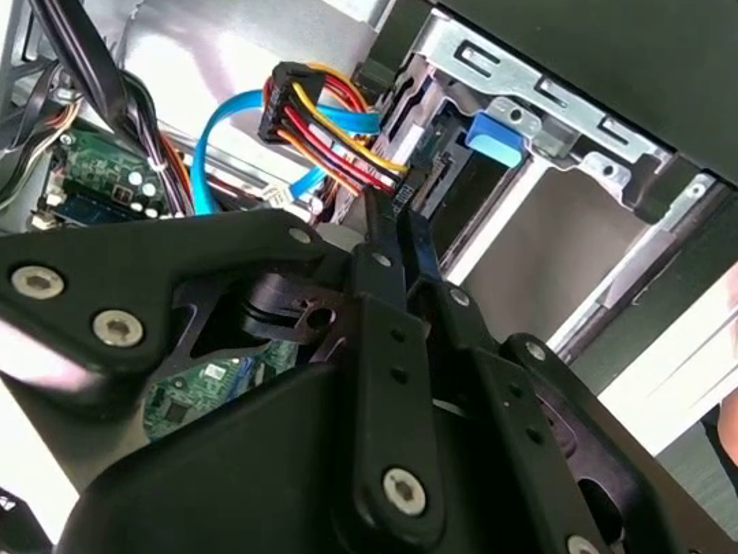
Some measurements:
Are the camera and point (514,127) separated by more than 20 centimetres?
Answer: no
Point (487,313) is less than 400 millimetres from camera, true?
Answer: yes
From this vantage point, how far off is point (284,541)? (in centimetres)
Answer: around 6.1 centimetres
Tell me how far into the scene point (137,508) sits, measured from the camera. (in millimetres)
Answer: around 56 millimetres
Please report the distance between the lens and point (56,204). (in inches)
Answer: around 11.7 inches
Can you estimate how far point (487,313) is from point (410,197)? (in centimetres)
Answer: around 14.3 centimetres
